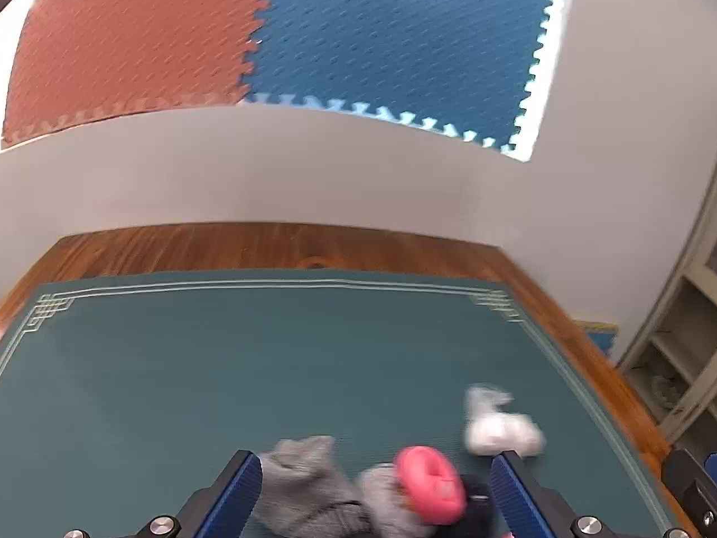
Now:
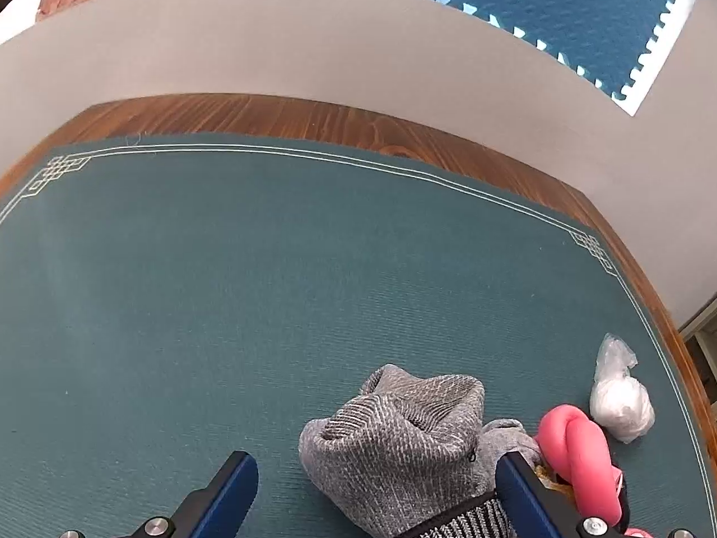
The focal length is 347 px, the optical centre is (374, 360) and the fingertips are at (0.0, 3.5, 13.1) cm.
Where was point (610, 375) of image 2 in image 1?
[476, 415]
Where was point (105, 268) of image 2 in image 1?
[103, 391]
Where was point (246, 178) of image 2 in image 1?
[194, 309]
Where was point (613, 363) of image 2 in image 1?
[478, 406]
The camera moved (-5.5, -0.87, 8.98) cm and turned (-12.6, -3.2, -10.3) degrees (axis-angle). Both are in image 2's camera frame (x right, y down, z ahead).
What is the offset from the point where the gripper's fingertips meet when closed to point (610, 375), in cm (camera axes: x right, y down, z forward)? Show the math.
Same point in image 1: (476, 415)
Lens distortion: too large to triangulate
Depth by eye ≈ 18.5 cm
Right of the camera ≈ 15.2 cm
Down from the camera ≈ 0.9 cm
Offset = (right, down, depth) − fingertips = (15.2, 0.9, 18.5) − (0.0, 3.5, 13.1) = (15.2, -2.6, 5.4) cm
Between the fingers? no
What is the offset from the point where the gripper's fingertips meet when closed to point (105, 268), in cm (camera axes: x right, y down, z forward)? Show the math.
Same point in image 1: (103, 391)
Lens distortion: too large to triangulate
Depth by eye ≈ 16.5 cm
Right of the camera ≈ -17.2 cm
Down from the camera ≈ -5.9 cm
Offset = (right, down, depth) − fingertips = (-17.2, -5.9, 16.5) − (0.0, 3.5, 13.1) = (-17.2, -9.4, 3.4) cm
Between the fingers? no
